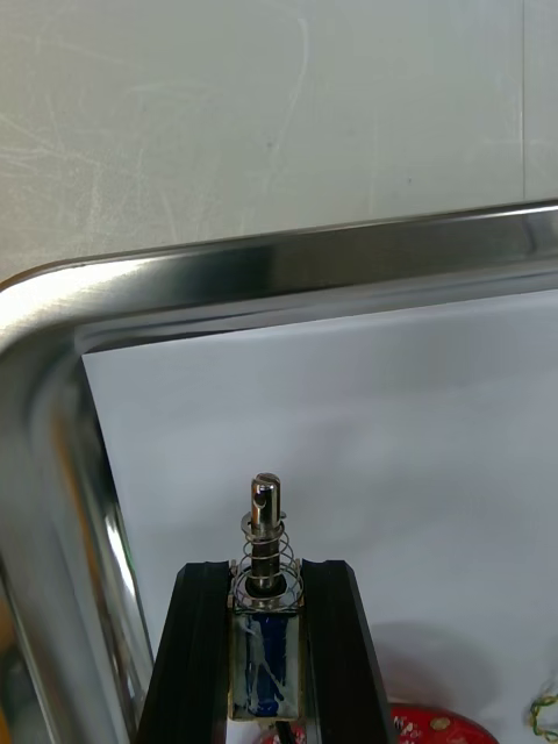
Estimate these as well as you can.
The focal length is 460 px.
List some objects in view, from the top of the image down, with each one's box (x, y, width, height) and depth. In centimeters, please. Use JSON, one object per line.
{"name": "stainless steel tray", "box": [0, 203, 558, 541], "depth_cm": 11.5}
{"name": "white paper sheet", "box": [86, 292, 472, 452], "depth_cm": 13.4}
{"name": "red patterned object", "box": [262, 703, 236, 41], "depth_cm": 13.7}

